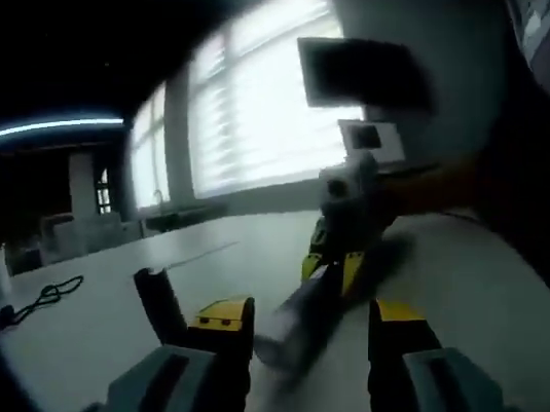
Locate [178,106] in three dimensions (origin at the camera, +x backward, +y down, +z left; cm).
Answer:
(-229.5, -120.7, 121.8)

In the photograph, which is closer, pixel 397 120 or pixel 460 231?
pixel 460 231

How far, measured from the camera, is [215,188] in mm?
2056

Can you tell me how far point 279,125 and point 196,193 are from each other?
4.052 feet

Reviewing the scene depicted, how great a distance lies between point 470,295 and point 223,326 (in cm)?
22.1

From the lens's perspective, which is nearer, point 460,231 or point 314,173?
point 460,231

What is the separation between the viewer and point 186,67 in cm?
213.5

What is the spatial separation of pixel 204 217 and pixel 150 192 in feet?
5.842

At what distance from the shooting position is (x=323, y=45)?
30.61 inches

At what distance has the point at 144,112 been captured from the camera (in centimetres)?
297.7

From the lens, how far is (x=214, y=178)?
2.043 m

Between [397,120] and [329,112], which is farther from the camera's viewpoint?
[329,112]

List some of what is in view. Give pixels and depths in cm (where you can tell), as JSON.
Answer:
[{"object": "monitor", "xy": [361, 72], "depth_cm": 80.0}, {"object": "cable", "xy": [42, 298]}]

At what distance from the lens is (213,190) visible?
2.083 metres

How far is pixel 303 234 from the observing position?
547mm

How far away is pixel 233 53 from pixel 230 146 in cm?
92.4

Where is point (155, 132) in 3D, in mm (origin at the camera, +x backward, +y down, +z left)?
(-2729, -1068, 1777)

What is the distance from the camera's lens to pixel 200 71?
1.981m
